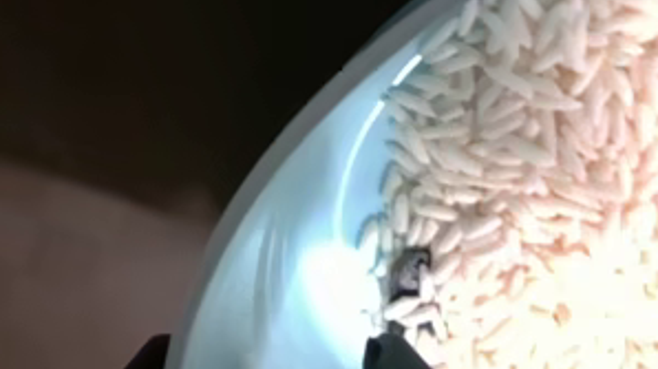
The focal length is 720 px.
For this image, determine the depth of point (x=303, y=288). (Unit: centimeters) about 10.8 centimeters
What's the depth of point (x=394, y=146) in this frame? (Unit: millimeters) about 105 millimeters
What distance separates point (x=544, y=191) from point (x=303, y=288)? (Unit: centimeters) about 3.7 centimeters
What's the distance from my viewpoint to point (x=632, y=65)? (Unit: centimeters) about 9.8 centimeters
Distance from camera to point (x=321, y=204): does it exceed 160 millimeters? no
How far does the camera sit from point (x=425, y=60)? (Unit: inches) about 3.9 inches
